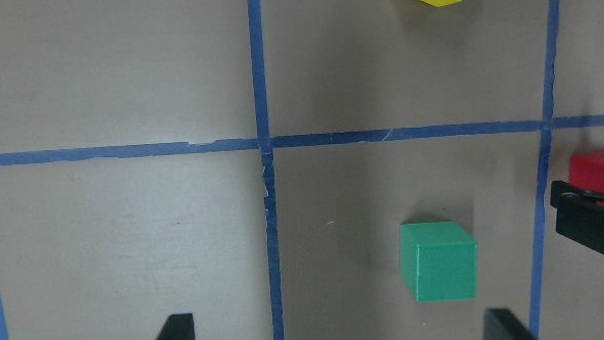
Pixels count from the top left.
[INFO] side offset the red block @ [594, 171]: right: 8.9 inches
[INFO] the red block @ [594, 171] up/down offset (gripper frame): up: 0.6 inches
